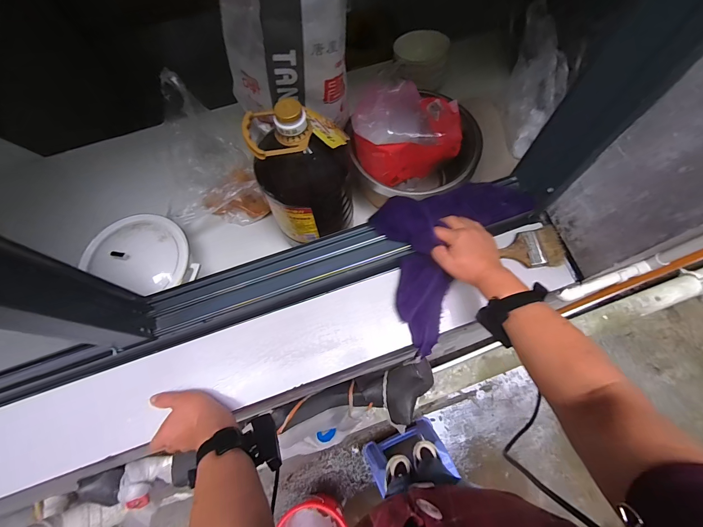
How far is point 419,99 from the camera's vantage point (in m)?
0.719

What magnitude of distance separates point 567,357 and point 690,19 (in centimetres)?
35.7

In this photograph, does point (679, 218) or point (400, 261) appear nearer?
point (679, 218)

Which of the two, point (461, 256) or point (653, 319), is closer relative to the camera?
point (461, 256)

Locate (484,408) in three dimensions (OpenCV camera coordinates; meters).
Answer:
(0.650, 0.711, 1.573)

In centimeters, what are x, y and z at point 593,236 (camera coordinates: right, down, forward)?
(38.8, -4.4, 51.4)

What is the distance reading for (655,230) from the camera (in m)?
0.419

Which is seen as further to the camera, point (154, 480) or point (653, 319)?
point (653, 319)

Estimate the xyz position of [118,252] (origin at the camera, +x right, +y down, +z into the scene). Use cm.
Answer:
(-43.3, -2.0, 59.9)

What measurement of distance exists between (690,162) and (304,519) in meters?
1.657

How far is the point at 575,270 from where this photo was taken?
56.6 cm

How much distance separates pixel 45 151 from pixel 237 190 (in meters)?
1.322

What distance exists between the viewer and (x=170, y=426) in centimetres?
48.9

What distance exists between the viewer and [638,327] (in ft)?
5.792

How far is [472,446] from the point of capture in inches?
59.61

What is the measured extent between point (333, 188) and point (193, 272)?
33.7 cm

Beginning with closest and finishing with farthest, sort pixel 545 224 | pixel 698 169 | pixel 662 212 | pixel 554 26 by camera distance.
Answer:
pixel 698 169, pixel 662 212, pixel 545 224, pixel 554 26

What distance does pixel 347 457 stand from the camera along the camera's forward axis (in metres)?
1.469

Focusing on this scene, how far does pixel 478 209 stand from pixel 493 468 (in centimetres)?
146.1

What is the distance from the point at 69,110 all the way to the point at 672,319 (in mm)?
3289

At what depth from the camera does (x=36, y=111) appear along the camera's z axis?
135.0 cm

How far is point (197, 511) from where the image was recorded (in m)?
0.356

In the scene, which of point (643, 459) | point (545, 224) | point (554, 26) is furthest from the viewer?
point (554, 26)
